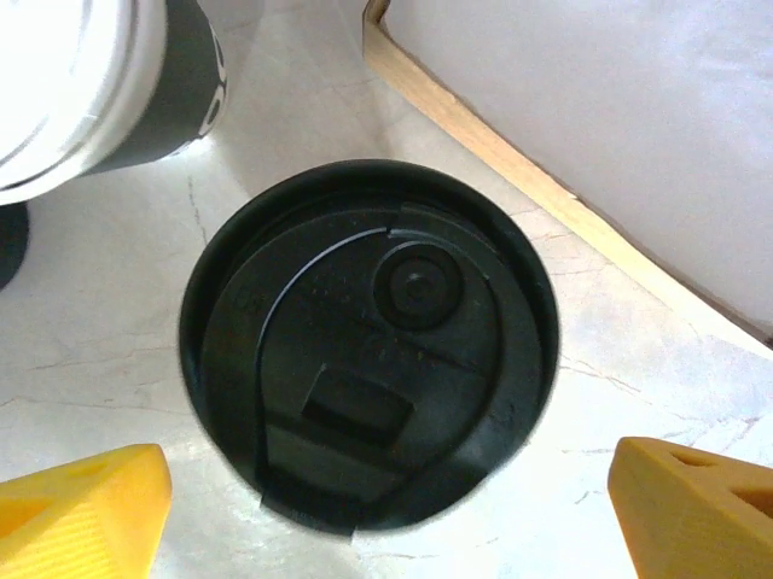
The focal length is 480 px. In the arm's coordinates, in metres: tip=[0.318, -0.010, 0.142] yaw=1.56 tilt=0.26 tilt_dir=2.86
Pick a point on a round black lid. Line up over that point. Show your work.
Round black lid: pixel (368, 363)
Spot straight below the gripper: (385, 444)
Offset right in the picture ≈ -0.003 m
Offset up in the picture ≈ 0.019 m
Picture right, in the arm's axes = (cos(yaw), sin(yaw)) = (cos(1.56), sin(1.56)) = (0.011, 1.000)
Picture up, in the arm's axes = (-sin(yaw), cos(yaw)) = (-1.000, 0.011)
Move = offset right * picture right + offset up * picture up = -0.003 * (0.011, 1.000) + 0.019 * (-1.000, 0.011) = (-0.019, -0.003) m
Target = tip + move = (0.318, -0.010) + (-0.019, -0.003) = (0.299, -0.013) m
Distance to move = sqrt((-0.019)^2 + (-0.003)^2) = 0.019 m
Lined up before the move (within 0.02 m)? 0.019 < 0.02, so yes
